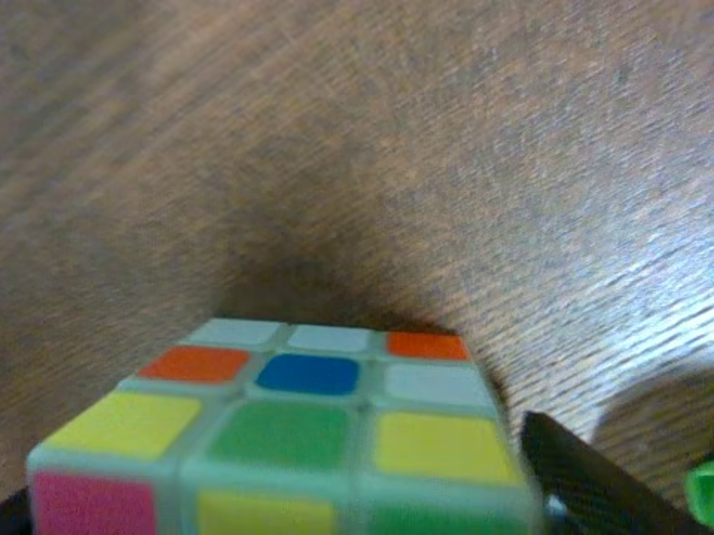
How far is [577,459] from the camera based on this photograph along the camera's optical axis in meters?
0.08

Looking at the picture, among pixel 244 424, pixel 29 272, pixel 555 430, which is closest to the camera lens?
pixel 244 424

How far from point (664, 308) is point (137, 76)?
11.8 cm

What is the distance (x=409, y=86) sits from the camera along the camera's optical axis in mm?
96

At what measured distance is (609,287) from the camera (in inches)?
3.92

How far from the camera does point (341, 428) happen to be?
2.56 inches

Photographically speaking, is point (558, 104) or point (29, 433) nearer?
point (558, 104)

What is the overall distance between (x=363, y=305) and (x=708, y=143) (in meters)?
0.07

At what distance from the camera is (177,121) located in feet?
0.33

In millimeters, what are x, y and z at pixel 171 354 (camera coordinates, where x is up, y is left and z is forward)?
(-16, 34, 85)

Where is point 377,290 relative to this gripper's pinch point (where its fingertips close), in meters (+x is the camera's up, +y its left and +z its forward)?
(0.030, -0.011, 0.008)

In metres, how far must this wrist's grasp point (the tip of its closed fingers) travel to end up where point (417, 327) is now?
0.03

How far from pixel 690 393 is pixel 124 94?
133mm

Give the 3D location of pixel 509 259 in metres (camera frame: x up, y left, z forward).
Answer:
(0.002, -0.031, 0.100)

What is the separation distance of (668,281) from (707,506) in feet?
0.15

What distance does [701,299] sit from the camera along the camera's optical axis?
0.323ft

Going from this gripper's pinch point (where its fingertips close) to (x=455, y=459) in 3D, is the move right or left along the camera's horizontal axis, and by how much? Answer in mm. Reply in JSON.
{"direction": "right", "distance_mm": 19}

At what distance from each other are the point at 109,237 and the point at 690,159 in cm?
12.0

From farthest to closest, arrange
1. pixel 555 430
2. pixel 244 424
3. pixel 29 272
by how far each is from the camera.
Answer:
pixel 29 272 → pixel 555 430 → pixel 244 424

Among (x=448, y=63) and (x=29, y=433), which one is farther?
(x=29, y=433)

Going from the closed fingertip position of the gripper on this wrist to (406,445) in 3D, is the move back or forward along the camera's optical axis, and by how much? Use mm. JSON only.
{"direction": "back", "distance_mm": 33}

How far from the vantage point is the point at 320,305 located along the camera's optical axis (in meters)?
0.10

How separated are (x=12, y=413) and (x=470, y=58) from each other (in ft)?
0.44

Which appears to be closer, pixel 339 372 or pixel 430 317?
pixel 339 372

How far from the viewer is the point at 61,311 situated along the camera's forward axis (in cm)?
10.9

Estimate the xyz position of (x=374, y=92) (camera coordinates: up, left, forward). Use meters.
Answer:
(0.035, -0.003, 0.097)

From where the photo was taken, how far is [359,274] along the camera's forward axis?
0.10m
